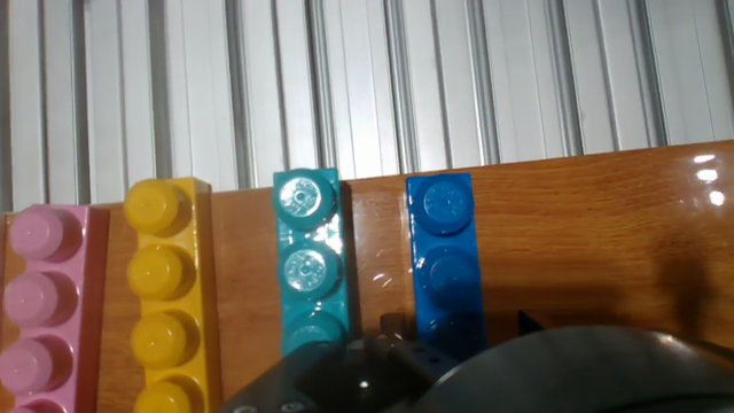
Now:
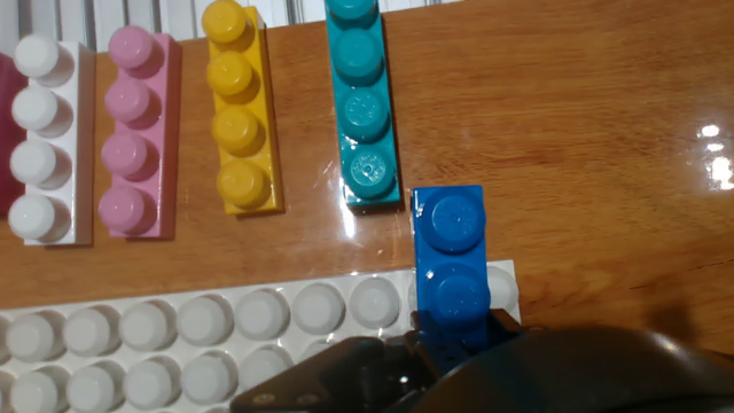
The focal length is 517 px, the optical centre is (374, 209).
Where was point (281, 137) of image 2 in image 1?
[222, 326]
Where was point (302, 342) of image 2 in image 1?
out of view
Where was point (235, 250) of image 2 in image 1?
out of view
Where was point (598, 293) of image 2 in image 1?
out of view
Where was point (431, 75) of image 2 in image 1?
[403, 257]
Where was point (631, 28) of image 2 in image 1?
[640, 211]
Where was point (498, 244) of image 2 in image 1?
out of view
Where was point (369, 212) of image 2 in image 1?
out of view
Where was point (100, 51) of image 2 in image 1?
[16, 209]
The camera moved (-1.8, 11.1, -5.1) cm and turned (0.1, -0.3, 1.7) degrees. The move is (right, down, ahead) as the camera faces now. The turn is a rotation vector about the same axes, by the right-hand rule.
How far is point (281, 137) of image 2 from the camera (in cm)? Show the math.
Same point in image 1: (222, 326)
Lens distortion: small
Without the rotation = (222, 326) rotated by (-0.1, 0.3, -1.7) degrees = (228, 331)
Shift in y = 331 − 137 = 194 px
Pixels from centre = 331 − 209 = 122 px
Depth = (focal length × move down − pixels from centre × move ahead) / shift = (517 × 11.1 − 122 × (-5.1)) / 194 = (5738.7 − (-622.2)) / 194 = 6360.9 / 194 = 32.8 cm
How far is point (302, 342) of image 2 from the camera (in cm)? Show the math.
Same point in image 1: out of view, so can't triangulate
Estimated depth ≈ 29.3 cm
